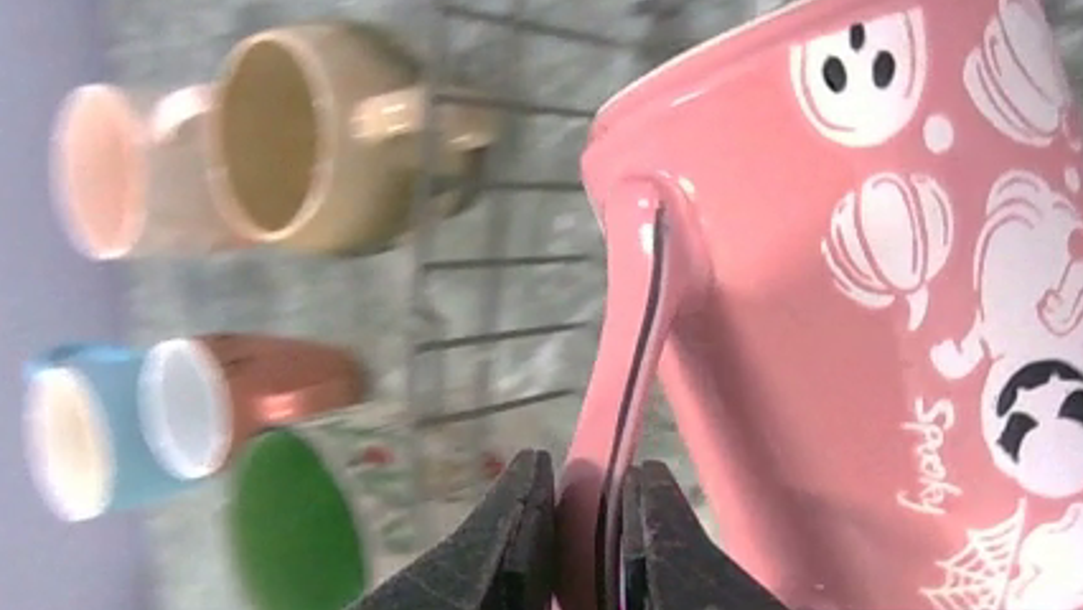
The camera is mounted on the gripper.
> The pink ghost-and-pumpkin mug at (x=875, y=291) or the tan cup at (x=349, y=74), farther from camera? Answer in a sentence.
Comparing the tan cup at (x=349, y=74) and the pink ghost-and-pumpkin mug at (x=875, y=291), the more distant object is the tan cup.
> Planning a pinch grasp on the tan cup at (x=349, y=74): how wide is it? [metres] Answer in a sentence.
The real-world width of the tan cup at (x=349, y=74) is close to 0.126 metres.
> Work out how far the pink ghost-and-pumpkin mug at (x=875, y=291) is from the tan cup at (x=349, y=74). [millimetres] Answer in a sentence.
Taking depth into account, the pink ghost-and-pumpkin mug at (x=875, y=291) and the tan cup at (x=349, y=74) are 311 millimetres apart.
